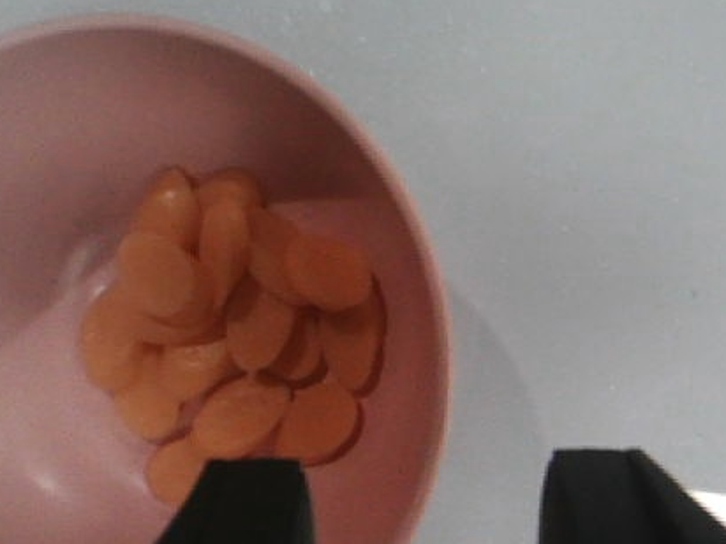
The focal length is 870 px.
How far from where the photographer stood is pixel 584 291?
0.712 feet

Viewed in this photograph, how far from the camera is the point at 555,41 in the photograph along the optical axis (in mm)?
219

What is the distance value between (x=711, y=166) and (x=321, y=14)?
106mm

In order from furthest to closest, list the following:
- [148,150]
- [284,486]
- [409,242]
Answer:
[148,150] > [409,242] > [284,486]

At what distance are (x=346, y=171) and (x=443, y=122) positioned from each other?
0.043m

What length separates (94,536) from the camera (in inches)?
8.27

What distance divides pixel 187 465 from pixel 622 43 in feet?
0.495

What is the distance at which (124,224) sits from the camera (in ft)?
0.741

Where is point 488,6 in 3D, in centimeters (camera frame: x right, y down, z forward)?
(3.2, -6.8, 22.1)

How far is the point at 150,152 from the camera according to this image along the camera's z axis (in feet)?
0.695

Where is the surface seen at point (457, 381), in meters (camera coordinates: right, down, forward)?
(0.024, 0.028, 0.221)

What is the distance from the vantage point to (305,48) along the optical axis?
0.740 feet

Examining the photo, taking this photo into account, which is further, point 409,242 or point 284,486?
point 409,242

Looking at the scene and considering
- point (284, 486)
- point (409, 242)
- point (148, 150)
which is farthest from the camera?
point (148, 150)

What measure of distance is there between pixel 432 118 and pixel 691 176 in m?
0.066

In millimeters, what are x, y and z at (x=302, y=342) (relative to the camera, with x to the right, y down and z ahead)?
(-15, 17, 212)

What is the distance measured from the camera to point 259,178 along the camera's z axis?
8.44 inches

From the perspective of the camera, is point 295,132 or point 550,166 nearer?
point 295,132

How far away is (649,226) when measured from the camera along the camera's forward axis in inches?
8.47

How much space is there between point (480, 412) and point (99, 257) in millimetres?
105

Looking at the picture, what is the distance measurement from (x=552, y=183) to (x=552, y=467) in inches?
4.79

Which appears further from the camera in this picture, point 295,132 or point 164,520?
point 164,520

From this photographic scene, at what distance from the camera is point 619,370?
0.705 ft
